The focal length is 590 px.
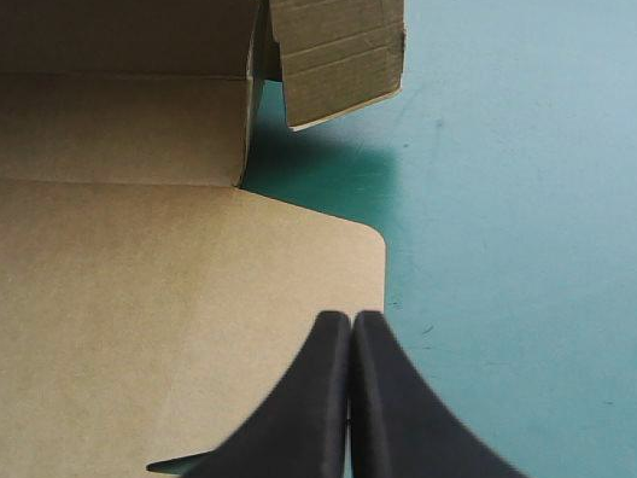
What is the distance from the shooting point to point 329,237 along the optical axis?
1.163 ft

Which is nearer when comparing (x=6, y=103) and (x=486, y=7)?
(x=6, y=103)

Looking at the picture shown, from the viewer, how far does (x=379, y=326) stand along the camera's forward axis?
4.38 inches

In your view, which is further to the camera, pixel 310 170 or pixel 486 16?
pixel 486 16

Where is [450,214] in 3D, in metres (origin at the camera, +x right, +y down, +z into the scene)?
(0.082, -0.015, 0.366)

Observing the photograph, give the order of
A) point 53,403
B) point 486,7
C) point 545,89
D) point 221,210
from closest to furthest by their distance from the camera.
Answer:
1. point 53,403
2. point 221,210
3. point 545,89
4. point 486,7

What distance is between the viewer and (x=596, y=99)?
17.65 inches

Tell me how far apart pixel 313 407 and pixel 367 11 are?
292mm

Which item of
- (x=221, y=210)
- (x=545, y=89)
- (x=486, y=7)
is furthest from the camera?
(x=486, y=7)

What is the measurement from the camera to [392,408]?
84 mm

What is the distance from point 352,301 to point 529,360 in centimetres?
9.3

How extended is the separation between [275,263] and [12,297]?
13.9 cm

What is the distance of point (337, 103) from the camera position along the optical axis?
1.200 feet

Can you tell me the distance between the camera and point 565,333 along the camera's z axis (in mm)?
305

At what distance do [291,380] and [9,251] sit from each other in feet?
1.02

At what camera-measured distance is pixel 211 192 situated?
0.38 m

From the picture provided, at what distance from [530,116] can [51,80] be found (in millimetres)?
362

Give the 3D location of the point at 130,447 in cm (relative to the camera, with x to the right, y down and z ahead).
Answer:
(-8.1, 9.0, 27.2)

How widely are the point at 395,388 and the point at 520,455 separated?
20.2 cm

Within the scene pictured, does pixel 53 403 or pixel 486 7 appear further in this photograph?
pixel 486 7

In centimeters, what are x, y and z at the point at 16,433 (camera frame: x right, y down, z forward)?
(-13.3, 8.5, 27.8)

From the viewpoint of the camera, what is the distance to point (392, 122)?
434mm

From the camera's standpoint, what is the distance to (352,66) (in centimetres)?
35.3
